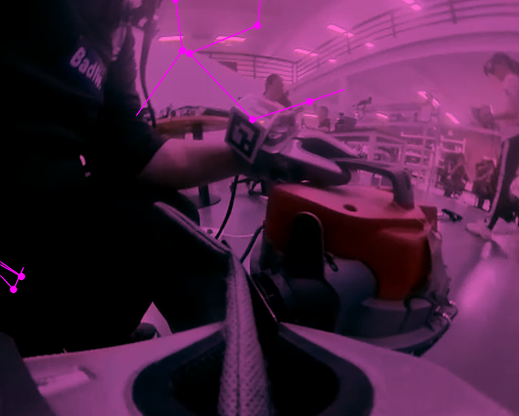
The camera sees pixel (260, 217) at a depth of one hundred thirty-one centimetres.
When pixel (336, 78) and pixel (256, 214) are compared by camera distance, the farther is pixel (336, 78).
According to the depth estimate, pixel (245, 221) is one hundred twenty-five centimetres from the camera.
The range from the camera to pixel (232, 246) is ninety-two centimetres.
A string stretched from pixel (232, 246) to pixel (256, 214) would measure fifty centimetres.
